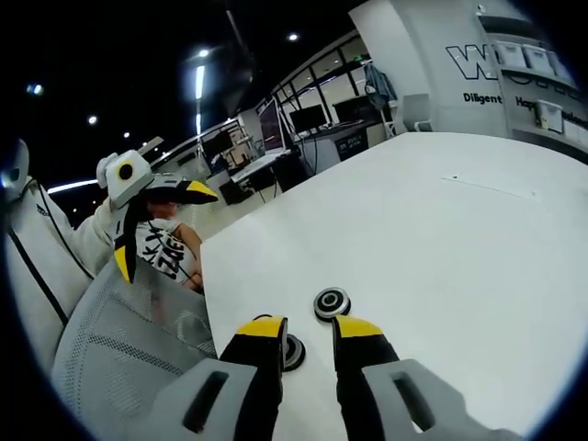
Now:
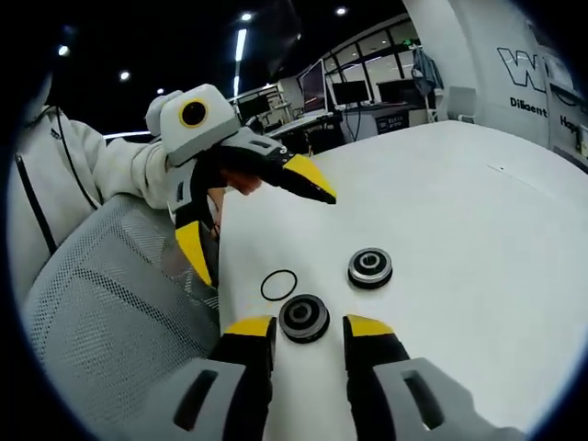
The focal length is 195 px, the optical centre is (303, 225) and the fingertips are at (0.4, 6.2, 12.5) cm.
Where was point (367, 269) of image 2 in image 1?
[328, 307]
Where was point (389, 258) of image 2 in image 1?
[345, 295]
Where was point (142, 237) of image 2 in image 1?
[137, 298]
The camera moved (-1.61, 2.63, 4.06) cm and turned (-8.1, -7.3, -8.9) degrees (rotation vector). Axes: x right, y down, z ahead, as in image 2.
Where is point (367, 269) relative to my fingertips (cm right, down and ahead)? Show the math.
Match in image 1: (328, 307)
Lens distortion: too large to triangulate
Depth ≈ 16.6 cm
Right of the camera ≈ 5.8 cm
Down from the camera ≈ 4.0 cm
Offset = (right, down, depth) - fingertips = (5.8, 4.0, 16.6) - (0.4, 6.2, 12.5) = (5.4, -2.2, 4.1) cm
Between the fingers? no
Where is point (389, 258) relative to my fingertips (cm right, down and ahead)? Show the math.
Match in image 1: (345, 295)
Lens distortion: too large to triangulate
Depth ≈ 16.9 cm
Right of the camera ≈ 8.1 cm
Down from the camera ≈ 3.1 cm
Offset = (right, down, depth) - fingertips = (8.1, 3.1, 16.9) - (0.4, 6.2, 12.5) = (7.7, -3.1, 4.4) cm
Between the fingers? no
